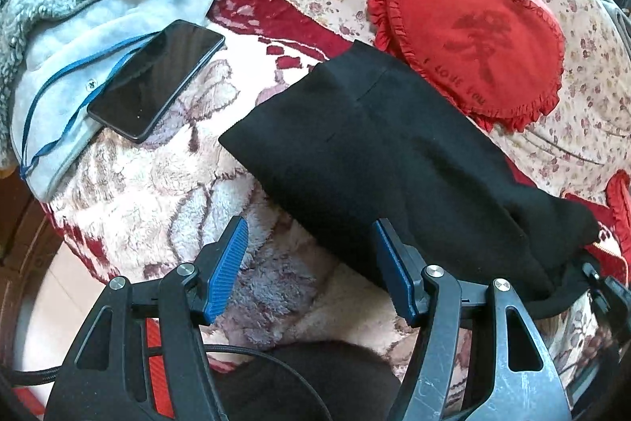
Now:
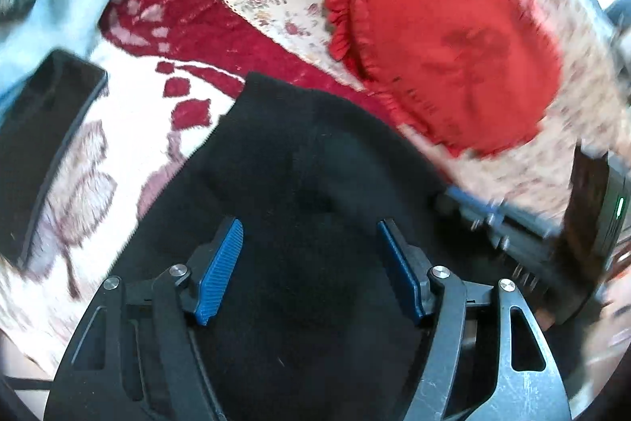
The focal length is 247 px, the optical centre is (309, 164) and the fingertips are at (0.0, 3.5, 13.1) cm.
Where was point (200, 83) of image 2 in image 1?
[291, 49]
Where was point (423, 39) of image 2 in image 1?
[441, 25]
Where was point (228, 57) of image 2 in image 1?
[305, 39]
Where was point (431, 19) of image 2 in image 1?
[445, 9]
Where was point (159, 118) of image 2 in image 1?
[267, 62]
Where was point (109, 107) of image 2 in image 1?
[229, 54]
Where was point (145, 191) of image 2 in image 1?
[261, 95]
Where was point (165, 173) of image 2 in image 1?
[274, 89]
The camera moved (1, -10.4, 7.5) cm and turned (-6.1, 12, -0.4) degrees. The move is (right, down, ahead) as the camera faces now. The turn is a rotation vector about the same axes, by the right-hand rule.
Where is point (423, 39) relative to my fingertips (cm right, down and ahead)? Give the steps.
Same point in image 1: (441, 25)
Lens distortion: too large to triangulate
Estimated depth ≈ 24.5 cm
Right of the camera ≈ 13.6 cm
Down from the camera ≈ -14.9 cm
From the fingertips = (right, down, depth) - fingertips = (13.6, -14.9, 24.5) - (0.0, 3.5, 13.1) = (13.6, -18.4, 11.4) cm
Is that point where the fingertips would close? no
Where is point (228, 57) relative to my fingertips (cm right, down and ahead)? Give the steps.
Same point in image 1: (305, 39)
Lens distortion: too large to triangulate
Estimated depth ≈ 20.5 cm
Right of the camera ≈ -7.5 cm
Down from the camera ≈ -9.9 cm
From the fingertips = (right, down, depth) - fingertips = (-7.5, -9.9, 20.5) - (0.0, 3.5, 13.1) = (-7.5, -13.4, 7.4) cm
Is that point where the fingertips would close? no
